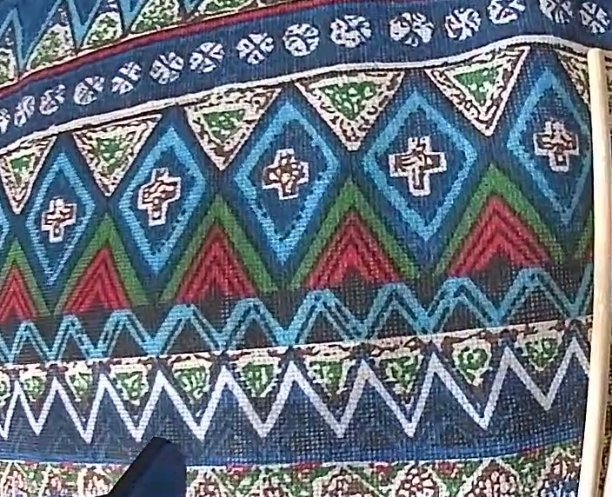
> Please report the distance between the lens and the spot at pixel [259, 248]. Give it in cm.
around 19cm
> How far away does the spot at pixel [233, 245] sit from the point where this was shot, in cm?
around 19cm
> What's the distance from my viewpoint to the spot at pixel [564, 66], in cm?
around 17cm
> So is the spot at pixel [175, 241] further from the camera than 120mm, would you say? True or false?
true
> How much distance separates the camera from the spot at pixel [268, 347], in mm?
around 179mm
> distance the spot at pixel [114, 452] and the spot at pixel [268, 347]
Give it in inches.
around 3in
